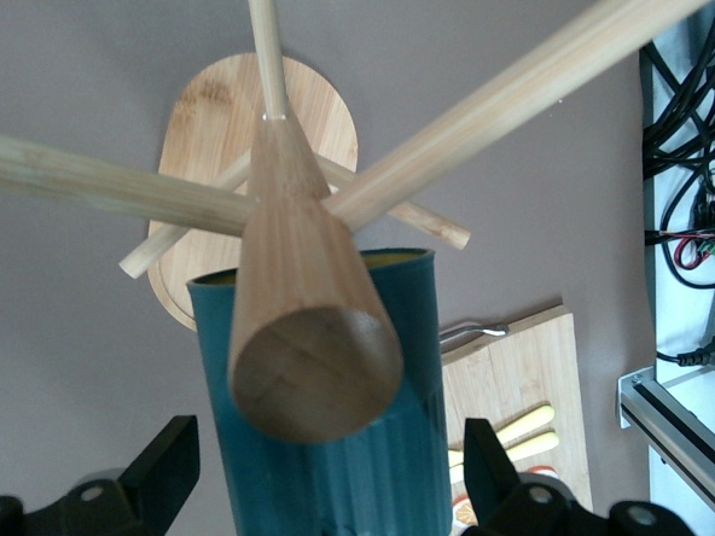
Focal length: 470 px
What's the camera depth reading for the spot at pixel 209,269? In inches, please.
13.9
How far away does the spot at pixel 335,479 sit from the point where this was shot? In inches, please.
4.3
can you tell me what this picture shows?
a robot gripper is over a grey surface with a teal container holding wooden utensils, a rounded wooden board behind it, and another wooden board with yellow-handled items on the right, next to some black cables.
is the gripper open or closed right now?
it's open
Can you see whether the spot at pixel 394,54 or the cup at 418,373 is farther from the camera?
spot at pixel 394,54
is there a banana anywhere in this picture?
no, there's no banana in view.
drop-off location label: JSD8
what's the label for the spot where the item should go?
the drop-off label is JSD8.
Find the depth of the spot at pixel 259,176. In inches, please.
5.2
